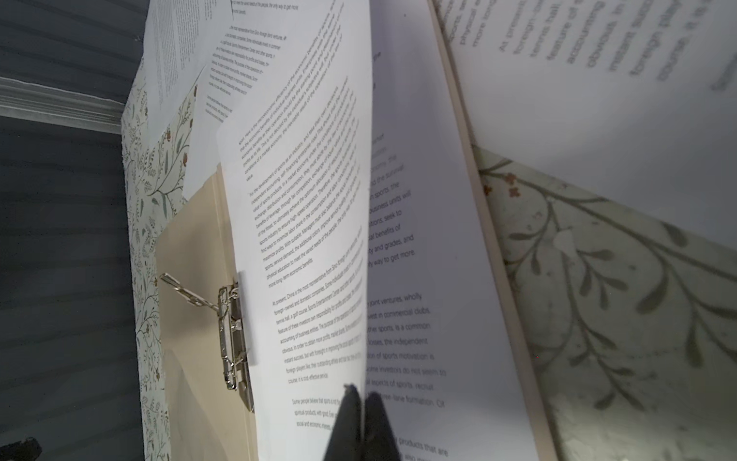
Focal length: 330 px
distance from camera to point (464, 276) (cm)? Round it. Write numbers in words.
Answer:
Fourteen centimetres.
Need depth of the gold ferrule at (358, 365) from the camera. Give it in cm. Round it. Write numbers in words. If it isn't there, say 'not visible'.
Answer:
not visible
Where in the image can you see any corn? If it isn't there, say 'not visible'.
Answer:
not visible
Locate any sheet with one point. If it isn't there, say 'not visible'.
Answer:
(308, 195)
